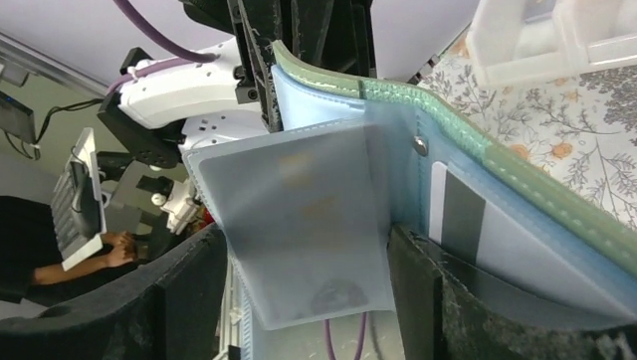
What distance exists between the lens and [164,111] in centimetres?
45.1

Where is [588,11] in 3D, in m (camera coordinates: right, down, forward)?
(0.274, -0.171, 0.436)

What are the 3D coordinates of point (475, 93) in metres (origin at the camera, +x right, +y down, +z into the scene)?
(0.216, -0.119, 0.597)

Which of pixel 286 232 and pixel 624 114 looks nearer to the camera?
pixel 286 232

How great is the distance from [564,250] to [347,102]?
68 millimetres

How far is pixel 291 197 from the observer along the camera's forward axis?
13.0 centimetres

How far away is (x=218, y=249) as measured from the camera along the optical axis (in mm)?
130

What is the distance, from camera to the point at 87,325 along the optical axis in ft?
0.20

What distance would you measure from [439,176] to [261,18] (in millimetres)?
117

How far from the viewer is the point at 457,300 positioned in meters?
0.08

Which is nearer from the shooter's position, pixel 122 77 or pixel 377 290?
pixel 377 290

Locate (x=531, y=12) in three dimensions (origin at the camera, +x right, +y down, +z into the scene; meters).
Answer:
(0.279, -0.219, 0.563)

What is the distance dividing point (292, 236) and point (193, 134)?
40.6 centimetres

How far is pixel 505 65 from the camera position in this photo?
0.51m

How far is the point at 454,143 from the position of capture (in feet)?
0.35

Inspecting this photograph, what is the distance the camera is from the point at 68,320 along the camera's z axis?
65mm

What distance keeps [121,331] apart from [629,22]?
1.833 feet

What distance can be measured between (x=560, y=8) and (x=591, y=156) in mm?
151

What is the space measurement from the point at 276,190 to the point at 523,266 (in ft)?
0.22

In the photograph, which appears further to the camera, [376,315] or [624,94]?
[376,315]

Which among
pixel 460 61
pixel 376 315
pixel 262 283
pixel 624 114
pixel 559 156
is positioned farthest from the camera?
pixel 460 61

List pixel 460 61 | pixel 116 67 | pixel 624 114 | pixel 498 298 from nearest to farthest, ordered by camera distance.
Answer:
pixel 498 298 < pixel 624 114 < pixel 460 61 < pixel 116 67

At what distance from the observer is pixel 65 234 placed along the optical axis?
0.82m
